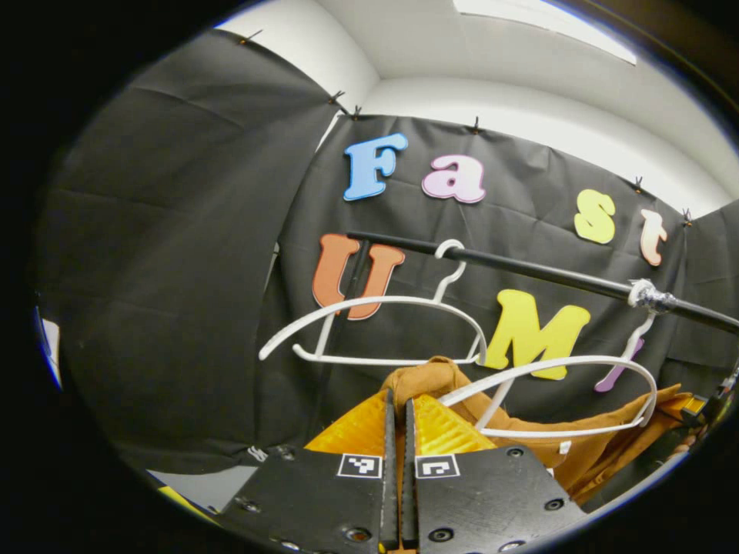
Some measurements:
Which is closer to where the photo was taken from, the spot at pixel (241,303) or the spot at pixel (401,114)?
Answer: spot at pixel (241,303)
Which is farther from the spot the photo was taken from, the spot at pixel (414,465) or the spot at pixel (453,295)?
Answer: spot at pixel (453,295)
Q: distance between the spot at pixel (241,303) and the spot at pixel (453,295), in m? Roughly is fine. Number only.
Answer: 0.71
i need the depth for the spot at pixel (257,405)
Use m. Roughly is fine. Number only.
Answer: 0.81
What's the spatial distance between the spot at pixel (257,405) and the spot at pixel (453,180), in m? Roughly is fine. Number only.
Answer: 1.24
